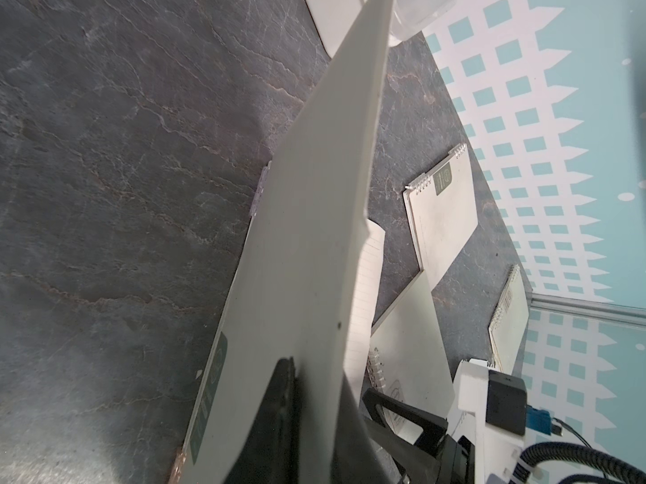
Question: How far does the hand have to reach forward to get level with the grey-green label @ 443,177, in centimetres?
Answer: 36.7 centimetres

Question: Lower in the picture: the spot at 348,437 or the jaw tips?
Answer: The spot at 348,437

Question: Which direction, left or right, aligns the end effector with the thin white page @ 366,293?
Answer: Right

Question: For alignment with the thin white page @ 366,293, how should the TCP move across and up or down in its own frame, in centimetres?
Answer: 7.4 centimetres to the right, 15.1 centimetres down

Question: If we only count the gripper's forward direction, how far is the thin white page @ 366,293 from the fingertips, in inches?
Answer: 8.1 inches

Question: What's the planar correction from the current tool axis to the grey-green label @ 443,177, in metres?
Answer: 0.215 metres to the right, 0.080 metres down

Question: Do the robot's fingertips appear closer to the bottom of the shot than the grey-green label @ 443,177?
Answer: Yes

